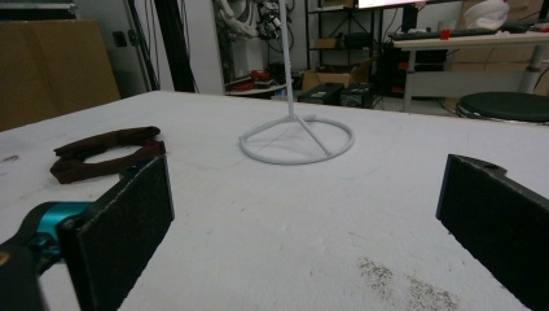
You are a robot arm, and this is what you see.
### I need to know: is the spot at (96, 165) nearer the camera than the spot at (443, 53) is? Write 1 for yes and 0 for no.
1

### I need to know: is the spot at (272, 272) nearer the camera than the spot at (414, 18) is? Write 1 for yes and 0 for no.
1

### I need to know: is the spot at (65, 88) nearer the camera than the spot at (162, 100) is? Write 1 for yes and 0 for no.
0

